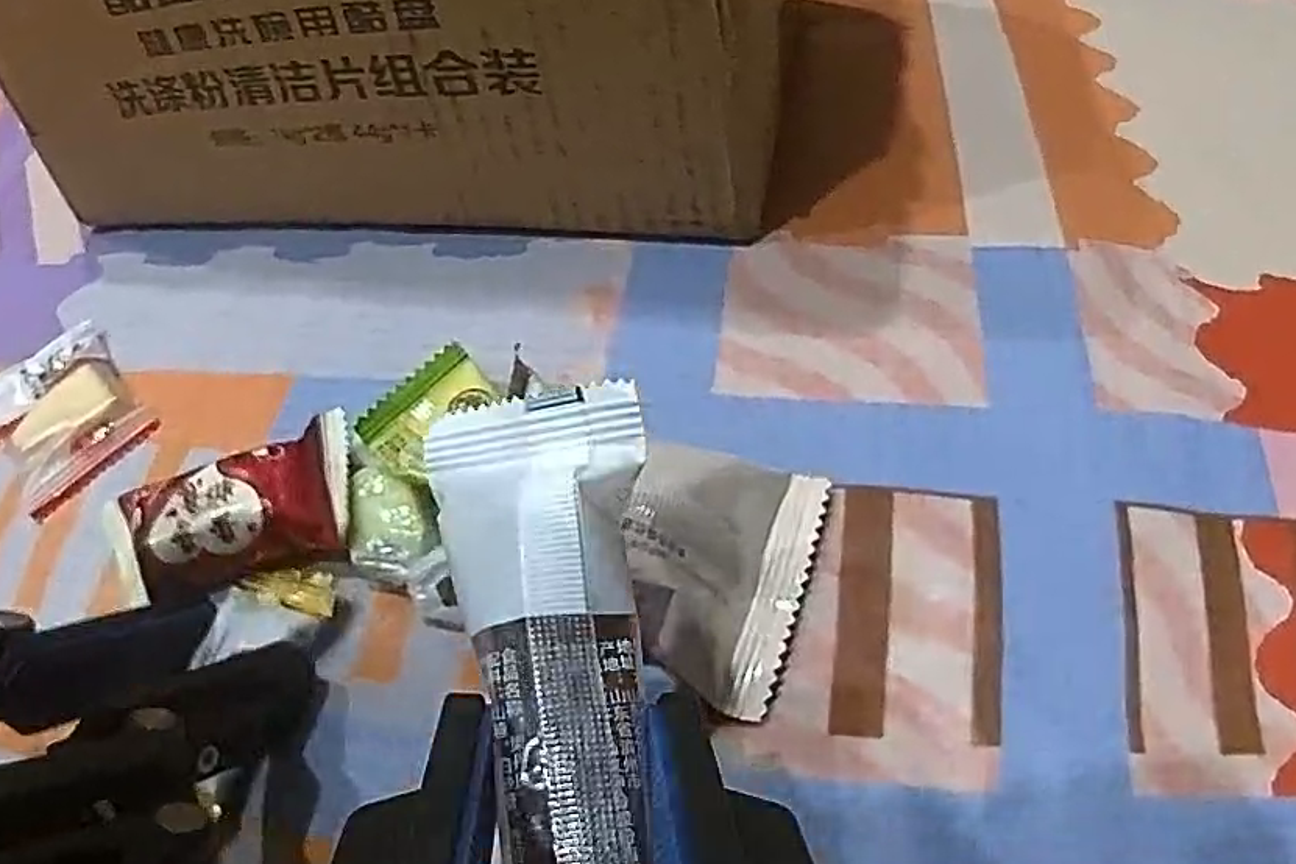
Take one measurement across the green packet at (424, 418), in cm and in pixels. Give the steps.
Real size ≈ 3.0 cm
Edges: (376, 462), (479, 369)
Size in pixels = √((479 − 376)² + (462 − 369)²) = 139 px
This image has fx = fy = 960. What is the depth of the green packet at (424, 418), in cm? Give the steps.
Depth = focal length × real size ÷ size in pixels = 960 × 3.0 ÷ 139 = 20.7 cm
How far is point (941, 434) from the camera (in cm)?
19.4
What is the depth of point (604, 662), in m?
0.114
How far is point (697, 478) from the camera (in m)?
0.173
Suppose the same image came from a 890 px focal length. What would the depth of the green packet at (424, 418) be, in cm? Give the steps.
Depth = focal length × real size ÷ size in pixels = 890 × 3.0 ÷ 139 = 19.2 cm
